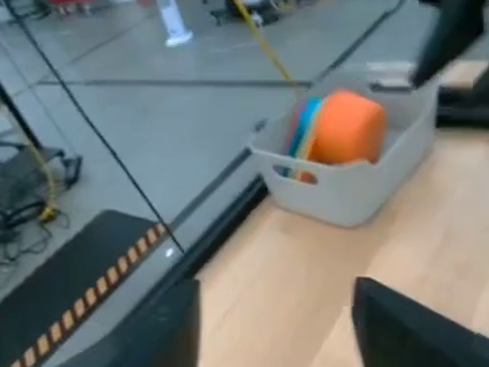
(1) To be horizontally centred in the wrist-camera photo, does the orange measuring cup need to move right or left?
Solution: left
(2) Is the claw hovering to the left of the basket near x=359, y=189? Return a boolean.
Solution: true
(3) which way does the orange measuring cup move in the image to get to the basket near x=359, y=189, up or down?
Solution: down
